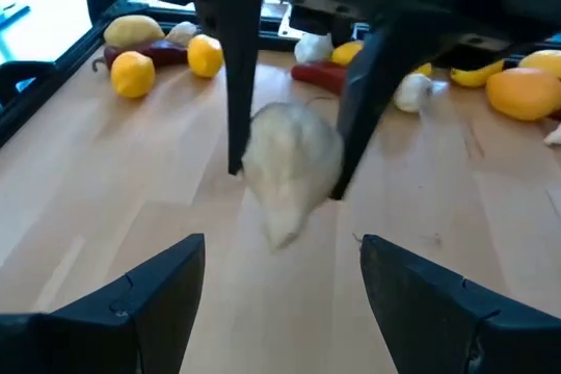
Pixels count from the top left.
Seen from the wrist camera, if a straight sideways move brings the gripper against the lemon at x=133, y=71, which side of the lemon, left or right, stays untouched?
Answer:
left
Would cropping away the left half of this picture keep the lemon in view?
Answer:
no
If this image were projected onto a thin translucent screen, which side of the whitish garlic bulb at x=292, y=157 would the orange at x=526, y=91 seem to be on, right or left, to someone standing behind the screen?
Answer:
left
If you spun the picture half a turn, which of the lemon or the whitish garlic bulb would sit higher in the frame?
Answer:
the whitish garlic bulb
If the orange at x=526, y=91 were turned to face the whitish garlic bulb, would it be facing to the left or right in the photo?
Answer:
left
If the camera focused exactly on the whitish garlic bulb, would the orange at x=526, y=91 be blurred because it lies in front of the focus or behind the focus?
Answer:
behind the focus
